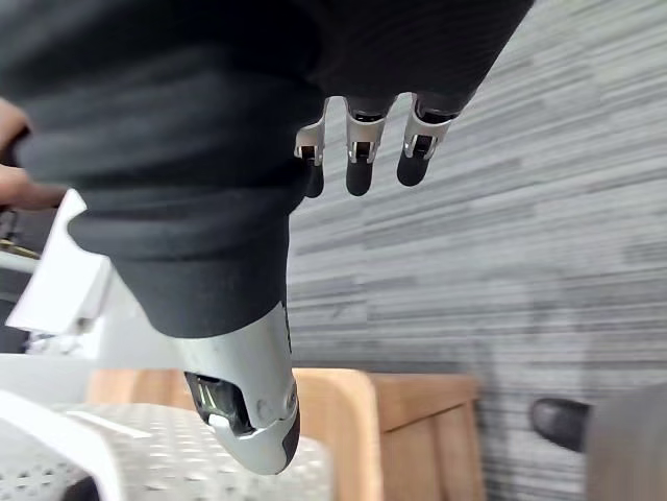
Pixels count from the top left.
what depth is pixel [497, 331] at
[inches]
20.2 in

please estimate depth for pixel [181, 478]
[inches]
5.8 in

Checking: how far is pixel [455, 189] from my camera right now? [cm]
61.6 cm

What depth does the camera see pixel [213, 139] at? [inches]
1.8 in

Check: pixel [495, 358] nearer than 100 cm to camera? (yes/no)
Yes

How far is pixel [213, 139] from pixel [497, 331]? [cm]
57.1 cm

